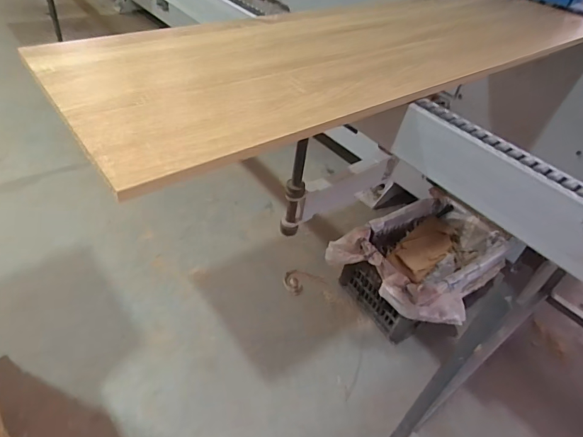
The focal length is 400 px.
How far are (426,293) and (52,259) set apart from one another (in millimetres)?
1168

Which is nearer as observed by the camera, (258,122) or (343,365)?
(258,122)

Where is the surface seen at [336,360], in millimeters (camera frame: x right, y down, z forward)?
(133, 428, 1241)

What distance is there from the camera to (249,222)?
1560mm

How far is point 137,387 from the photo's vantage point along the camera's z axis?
1.092 meters

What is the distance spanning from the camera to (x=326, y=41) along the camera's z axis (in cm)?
68.5

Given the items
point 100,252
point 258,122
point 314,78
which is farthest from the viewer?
point 100,252

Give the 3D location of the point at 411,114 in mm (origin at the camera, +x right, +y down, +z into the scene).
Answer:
(174, -152, 587)

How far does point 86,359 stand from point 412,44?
1.142 meters

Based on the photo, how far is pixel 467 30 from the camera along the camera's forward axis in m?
0.815

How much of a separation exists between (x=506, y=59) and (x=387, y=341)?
0.886 metres

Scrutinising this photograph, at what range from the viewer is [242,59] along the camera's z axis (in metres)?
0.586

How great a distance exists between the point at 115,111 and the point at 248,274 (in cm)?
102.7

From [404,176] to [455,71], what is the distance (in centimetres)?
99.5

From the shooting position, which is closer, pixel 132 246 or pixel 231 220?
pixel 132 246

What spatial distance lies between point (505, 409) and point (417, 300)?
37.5 centimetres

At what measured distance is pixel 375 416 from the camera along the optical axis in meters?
1.132

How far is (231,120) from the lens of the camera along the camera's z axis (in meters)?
0.469

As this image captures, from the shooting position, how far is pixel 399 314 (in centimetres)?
122.8

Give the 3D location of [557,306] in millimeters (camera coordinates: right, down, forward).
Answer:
(851, 280, 1342)

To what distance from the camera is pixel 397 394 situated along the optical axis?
1.156 m

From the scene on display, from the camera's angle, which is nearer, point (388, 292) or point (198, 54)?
point (198, 54)

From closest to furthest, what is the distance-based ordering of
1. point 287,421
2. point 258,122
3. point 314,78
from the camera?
point 258,122
point 314,78
point 287,421
